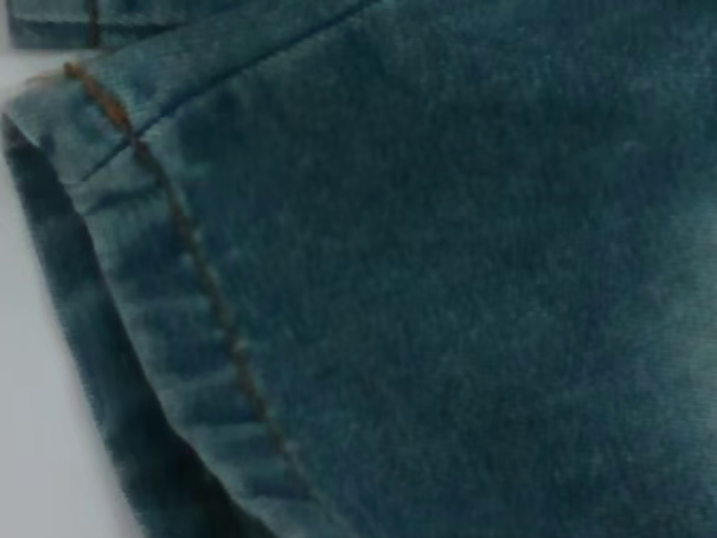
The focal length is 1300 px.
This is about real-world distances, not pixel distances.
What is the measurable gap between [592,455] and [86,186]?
3.37 inches

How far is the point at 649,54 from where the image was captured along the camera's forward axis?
201mm

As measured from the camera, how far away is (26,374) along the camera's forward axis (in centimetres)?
20.6

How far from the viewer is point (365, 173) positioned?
0.662 ft

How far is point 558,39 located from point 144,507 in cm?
9.7

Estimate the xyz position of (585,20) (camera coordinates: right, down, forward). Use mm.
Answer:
(35, -39, 202)

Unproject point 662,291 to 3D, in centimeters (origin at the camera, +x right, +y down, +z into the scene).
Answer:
(4.6, 0.3, 20.3)

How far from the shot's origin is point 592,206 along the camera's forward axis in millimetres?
203

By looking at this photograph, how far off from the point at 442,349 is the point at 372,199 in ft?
0.083

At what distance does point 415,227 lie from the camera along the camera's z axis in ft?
0.664

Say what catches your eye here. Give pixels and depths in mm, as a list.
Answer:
- leg hems (137, 201): 198 mm

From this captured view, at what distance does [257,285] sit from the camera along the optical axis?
0.654 feet

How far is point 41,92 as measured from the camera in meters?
0.197

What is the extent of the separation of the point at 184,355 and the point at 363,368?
28mm

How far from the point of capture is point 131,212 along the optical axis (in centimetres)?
19.8
